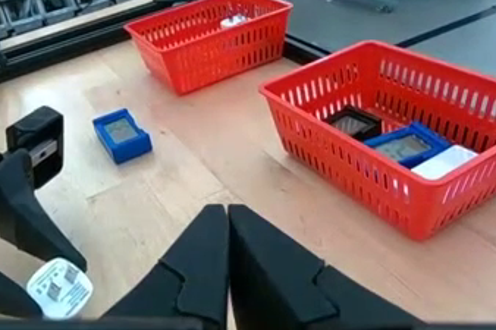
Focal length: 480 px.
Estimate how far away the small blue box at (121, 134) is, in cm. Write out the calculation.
Actual size ≈ 3.7 cm
Edges: (102, 143), (140, 127)
Size in the image = sqrt((140 - 102)^2 + (143 - 127)^2) = 41 px
Distance = focal length * actual size / size in the image = 480 * 3.7 / 41 = 43.3 cm
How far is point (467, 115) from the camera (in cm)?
31.7
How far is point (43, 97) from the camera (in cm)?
54.9
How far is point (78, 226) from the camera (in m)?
0.346
